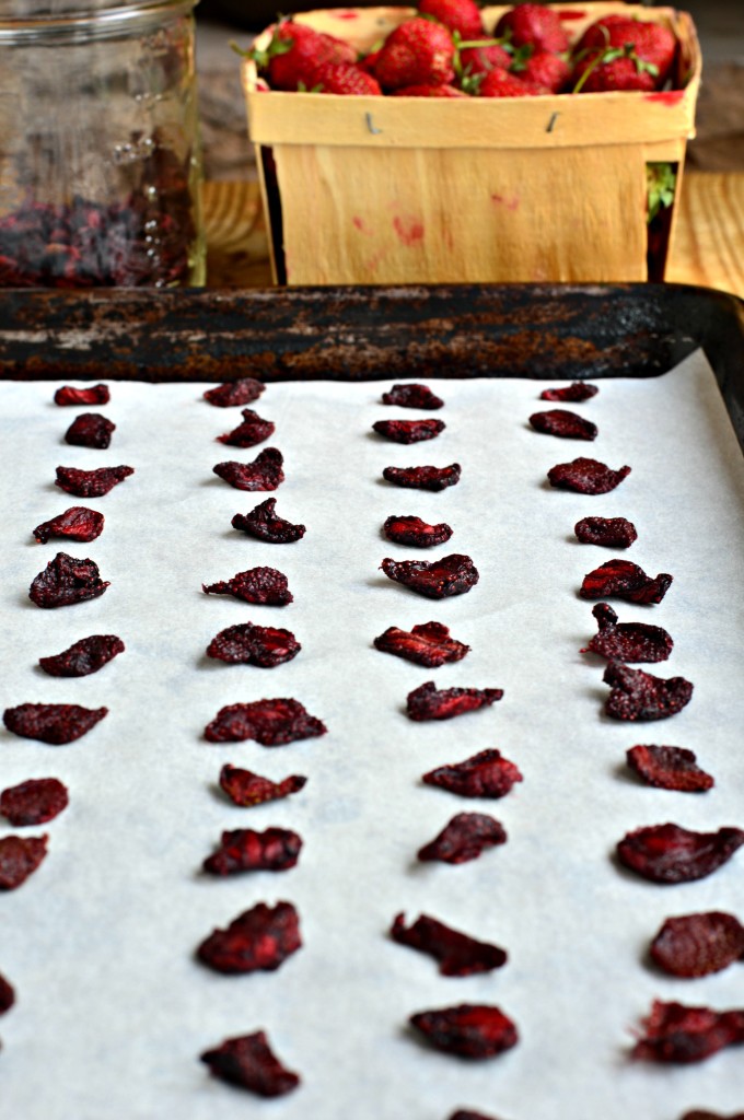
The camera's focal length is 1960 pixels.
Question: Depth reading at the fresh strawberry at (416,55), in cm?
Answer: 73.6

Question: Estimate how far from the lens the dark red dried berry piece at (264,722) is. (in cm)
Answer: 52.9

Question: From where the camera is, is the surface at (310,820) the more distant one compared to the surface at (310,130)? Reply YES or NO.
Answer: NO

